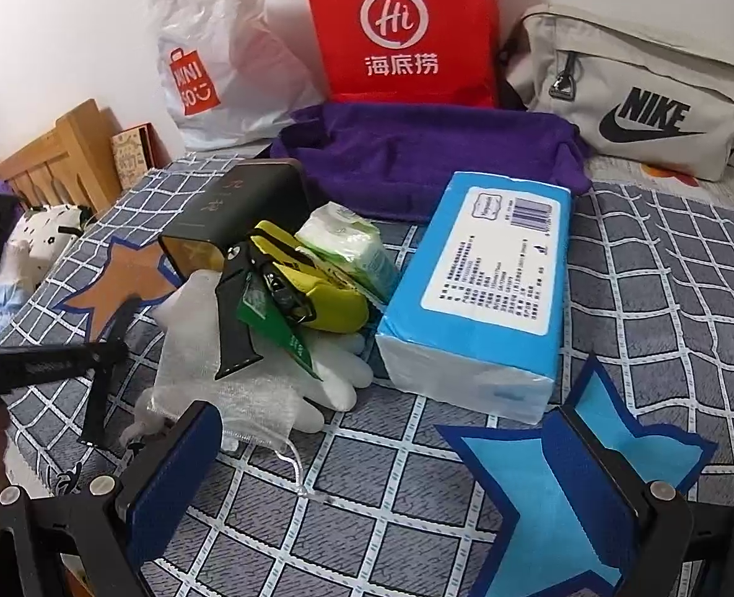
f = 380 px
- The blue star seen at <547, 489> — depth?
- The camera depth at the blue star seen at <547, 489> is 16 cm.
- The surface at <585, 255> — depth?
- The camera depth at the surface at <585, 255> is 27 cm.
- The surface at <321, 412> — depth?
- The camera depth at the surface at <321, 412> is 22 cm.
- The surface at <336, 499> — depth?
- The camera depth at the surface at <336, 499> is 18 cm.
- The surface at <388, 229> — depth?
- The camera depth at the surface at <388, 229> is 33 cm.
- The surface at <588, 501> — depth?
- The camera depth at the surface at <588, 501> is 7 cm.
